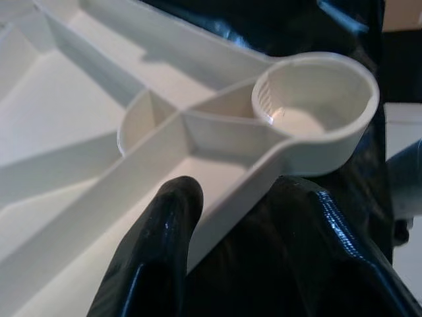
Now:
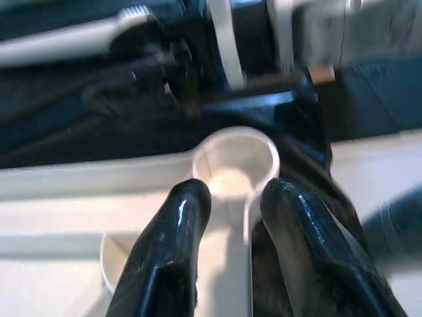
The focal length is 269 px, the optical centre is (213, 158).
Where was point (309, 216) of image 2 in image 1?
on the gripper
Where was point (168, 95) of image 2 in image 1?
out of view
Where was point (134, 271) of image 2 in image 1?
on the gripper
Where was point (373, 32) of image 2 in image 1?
out of view
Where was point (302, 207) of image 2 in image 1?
on the gripper
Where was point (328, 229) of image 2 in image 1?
on the gripper
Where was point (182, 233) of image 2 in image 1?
on the gripper
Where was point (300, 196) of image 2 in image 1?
on the gripper
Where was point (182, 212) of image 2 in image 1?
on the gripper
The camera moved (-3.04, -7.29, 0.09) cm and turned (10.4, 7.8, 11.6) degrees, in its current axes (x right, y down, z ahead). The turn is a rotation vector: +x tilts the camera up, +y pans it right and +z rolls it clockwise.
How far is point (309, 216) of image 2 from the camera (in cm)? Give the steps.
Match in image 1: it moves with the camera, so can't triangulate
Depth by eye ≈ 6.8 cm
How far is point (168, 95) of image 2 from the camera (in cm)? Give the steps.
Match in image 1: out of view, so can't triangulate
Depth by eye ≈ 15.7 cm
